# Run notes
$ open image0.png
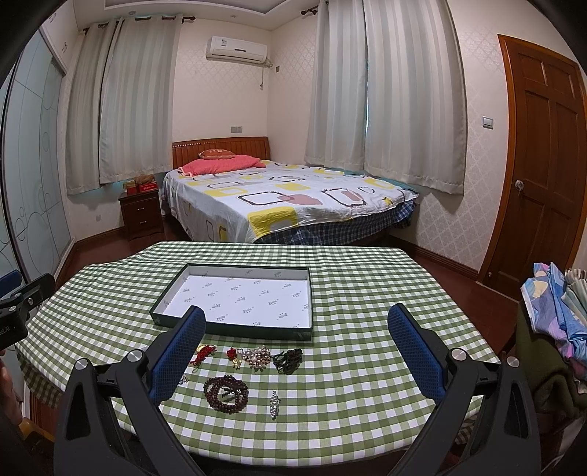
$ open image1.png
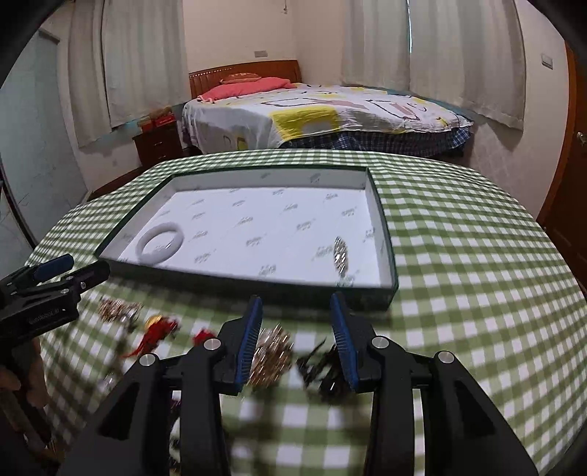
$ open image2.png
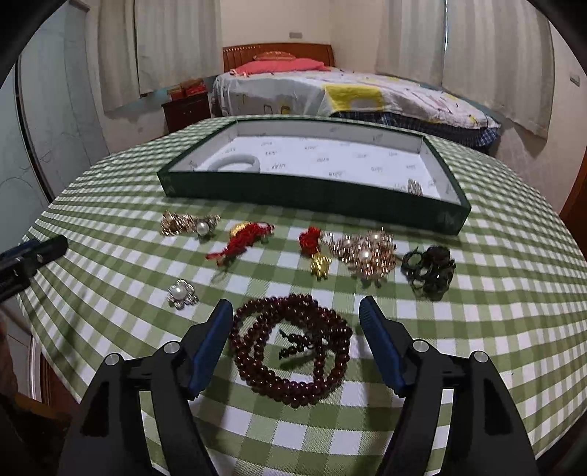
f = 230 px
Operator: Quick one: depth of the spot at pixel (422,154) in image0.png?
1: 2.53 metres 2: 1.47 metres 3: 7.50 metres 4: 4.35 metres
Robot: 2: 1.47 metres
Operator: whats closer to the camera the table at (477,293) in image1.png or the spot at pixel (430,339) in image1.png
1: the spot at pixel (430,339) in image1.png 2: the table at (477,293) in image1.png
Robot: 1: the spot at pixel (430,339) in image1.png
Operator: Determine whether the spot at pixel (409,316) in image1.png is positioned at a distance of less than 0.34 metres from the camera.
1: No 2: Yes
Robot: 2: Yes
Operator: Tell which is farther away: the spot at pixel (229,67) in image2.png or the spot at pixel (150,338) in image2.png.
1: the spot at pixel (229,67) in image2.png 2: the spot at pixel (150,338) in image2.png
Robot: 1: the spot at pixel (229,67) in image2.png
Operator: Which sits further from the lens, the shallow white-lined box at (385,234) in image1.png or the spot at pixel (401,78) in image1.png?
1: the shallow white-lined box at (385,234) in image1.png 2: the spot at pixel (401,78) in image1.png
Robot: 2: the spot at pixel (401,78) in image1.png
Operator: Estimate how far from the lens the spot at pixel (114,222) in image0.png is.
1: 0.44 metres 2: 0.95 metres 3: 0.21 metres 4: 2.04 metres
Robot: 4: 2.04 metres
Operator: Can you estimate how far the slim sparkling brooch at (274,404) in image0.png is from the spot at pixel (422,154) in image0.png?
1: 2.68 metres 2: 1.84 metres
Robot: 2: 1.84 metres
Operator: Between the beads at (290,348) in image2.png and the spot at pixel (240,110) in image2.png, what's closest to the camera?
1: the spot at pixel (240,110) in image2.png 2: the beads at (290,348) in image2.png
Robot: 2: the beads at (290,348) in image2.png
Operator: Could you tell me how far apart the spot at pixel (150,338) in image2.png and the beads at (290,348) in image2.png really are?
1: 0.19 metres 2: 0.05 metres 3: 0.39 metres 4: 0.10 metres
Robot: 4: 0.10 metres
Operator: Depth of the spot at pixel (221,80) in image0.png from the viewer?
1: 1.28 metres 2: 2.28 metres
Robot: 2: 2.28 metres
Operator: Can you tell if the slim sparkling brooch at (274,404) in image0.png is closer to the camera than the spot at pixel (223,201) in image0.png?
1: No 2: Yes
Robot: 2: Yes
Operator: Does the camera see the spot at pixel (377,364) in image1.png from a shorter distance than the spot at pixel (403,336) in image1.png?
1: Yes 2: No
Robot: 1: Yes
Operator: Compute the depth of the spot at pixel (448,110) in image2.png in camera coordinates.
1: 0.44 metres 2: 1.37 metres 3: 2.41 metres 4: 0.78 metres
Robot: 4: 0.78 metres
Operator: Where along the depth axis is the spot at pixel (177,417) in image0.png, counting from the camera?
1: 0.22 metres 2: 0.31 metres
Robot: 1: 0.22 metres
